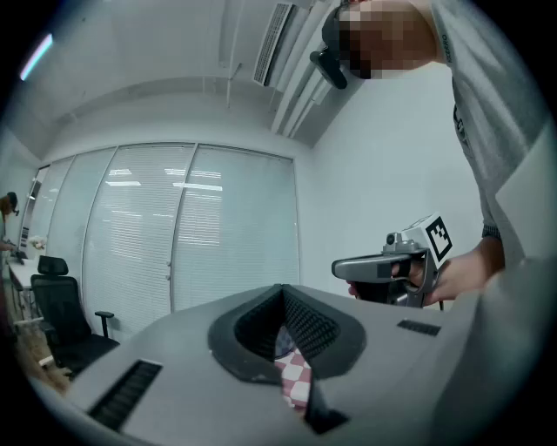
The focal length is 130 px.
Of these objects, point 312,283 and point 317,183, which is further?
point 317,183

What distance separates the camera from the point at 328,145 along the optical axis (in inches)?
50.47

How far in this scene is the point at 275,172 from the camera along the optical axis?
4.358ft

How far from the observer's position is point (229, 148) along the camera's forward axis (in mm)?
1224

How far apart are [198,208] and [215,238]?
0.288 meters

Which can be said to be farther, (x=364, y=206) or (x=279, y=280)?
(x=279, y=280)

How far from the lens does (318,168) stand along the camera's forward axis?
1437 millimetres

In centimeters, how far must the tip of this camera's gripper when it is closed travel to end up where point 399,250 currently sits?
19.6

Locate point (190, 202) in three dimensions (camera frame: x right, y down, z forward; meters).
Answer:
(-0.747, -0.153, 0.969)

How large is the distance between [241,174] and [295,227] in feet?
2.380

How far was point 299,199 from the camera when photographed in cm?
130.3

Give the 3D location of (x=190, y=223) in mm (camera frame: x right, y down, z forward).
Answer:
(-712, 21, 929)

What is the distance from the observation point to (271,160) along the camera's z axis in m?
1.360

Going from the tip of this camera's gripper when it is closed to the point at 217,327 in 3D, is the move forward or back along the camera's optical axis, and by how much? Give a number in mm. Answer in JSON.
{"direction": "back", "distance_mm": 63}

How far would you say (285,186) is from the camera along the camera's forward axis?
1320 mm

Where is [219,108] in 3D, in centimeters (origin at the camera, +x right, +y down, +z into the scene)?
(-78.6, -147.9, 132.2)

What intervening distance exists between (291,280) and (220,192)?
0.982 m

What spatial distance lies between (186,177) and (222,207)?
1.490ft

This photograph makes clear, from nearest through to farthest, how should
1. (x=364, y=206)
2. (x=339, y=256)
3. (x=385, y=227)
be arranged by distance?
(x=385, y=227), (x=364, y=206), (x=339, y=256)

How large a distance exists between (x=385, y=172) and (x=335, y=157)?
0.601 meters

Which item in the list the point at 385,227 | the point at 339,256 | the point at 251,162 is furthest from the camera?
the point at 251,162

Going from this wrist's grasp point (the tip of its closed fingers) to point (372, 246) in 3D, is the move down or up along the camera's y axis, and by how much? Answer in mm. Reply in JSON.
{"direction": "down", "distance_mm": 119}

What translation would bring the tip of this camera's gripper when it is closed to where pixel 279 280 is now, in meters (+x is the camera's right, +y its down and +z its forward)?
(-0.006, 0.452, 0.932)

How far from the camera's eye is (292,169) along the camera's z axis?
142.1cm

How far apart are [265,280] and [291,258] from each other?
0.297 m

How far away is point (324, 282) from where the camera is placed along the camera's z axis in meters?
1.132
